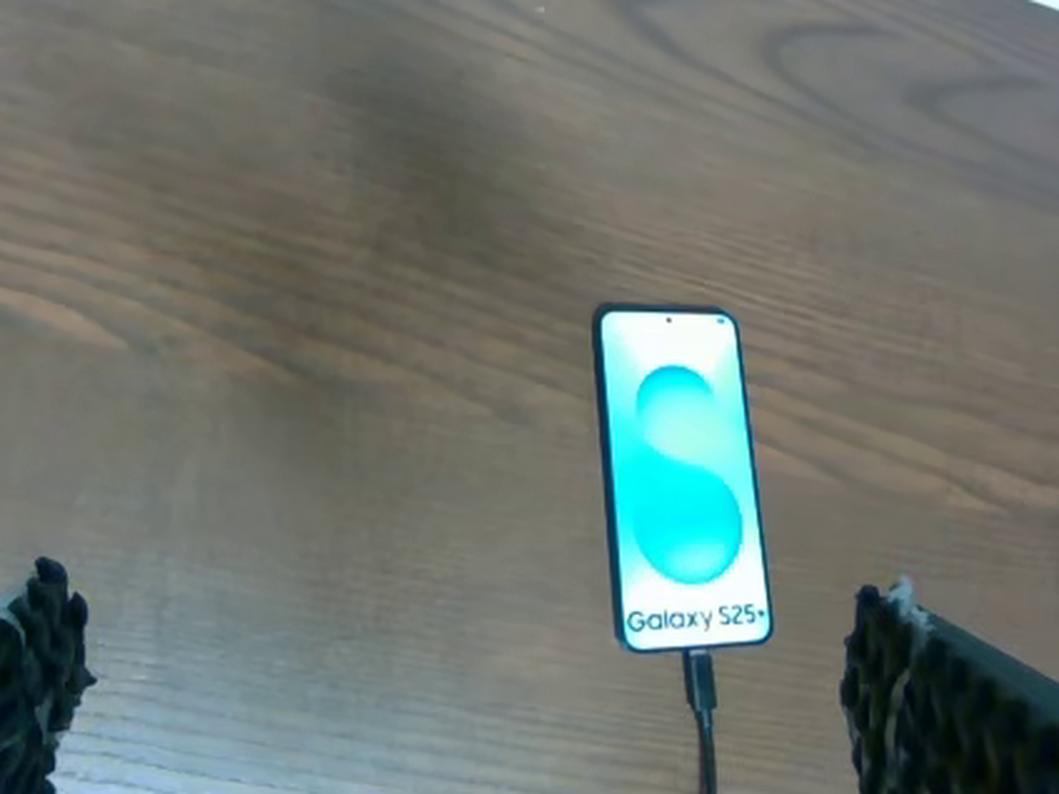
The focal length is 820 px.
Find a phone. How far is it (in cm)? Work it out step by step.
Pixel: (690, 570)
Edges: (667, 308), (696, 648)
Size in pixels = sqrt((696 - 667)**2 + (648 - 308)**2) = 341 px
True size ~ 15.9 cm
Distance = focal length * true size / size in pixels = 820 * 15.9 / 341 = 38.2 cm
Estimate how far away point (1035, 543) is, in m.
0.433
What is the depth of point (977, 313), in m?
0.464
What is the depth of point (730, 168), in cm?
44.4
